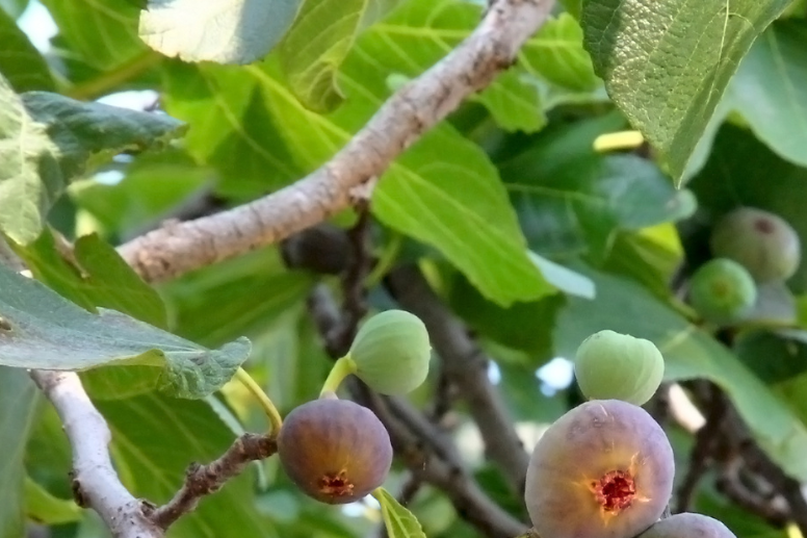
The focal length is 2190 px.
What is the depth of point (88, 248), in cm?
89.4
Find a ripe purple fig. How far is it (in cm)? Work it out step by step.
Location: (599, 476)
Edges: (543, 536), (652, 418)
Apparent size = sqrt((652 - 543)**2 + (536 - 418)**2) = 161 px
Real size ~ 4.6 cm
Depth = focal length * real size / apparent size = 2190 * 4.6 / 161 = 62.6 cm
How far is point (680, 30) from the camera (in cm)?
68.0
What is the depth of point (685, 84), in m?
0.68
